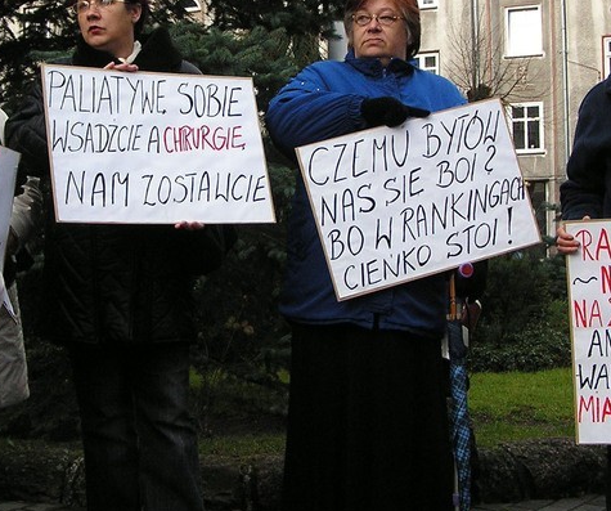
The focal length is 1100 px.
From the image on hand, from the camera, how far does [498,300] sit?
1273cm

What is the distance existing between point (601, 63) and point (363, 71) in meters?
31.0

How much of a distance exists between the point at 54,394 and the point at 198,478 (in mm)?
2074

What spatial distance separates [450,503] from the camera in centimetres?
450

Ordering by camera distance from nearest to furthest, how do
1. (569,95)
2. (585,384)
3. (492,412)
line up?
(585,384)
(492,412)
(569,95)

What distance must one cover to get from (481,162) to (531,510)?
184 centimetres

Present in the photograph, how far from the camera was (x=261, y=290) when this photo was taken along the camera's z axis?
630 centimetres

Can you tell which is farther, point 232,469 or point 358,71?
point 232,469

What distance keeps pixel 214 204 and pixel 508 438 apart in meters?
2.70

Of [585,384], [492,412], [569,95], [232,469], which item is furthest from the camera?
[569,95]

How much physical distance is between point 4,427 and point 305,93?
9.93 feet

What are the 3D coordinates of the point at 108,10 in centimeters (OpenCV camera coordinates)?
(-74, -92, 417)

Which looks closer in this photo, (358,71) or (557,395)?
(358,71)

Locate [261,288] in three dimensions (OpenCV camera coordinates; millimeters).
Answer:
(-248, 190, 6292)

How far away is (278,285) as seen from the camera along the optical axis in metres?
6.26

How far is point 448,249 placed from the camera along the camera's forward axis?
4.27 meters

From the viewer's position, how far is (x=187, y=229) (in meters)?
4.13

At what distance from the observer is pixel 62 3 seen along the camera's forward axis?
21.3 feet

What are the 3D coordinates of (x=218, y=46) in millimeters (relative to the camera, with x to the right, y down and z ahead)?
(-457, -1092, 5781)

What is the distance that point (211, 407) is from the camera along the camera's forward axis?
6890 mm

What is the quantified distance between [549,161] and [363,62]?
30.8 m

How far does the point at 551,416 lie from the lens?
737cm

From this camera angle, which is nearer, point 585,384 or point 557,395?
point 585,384
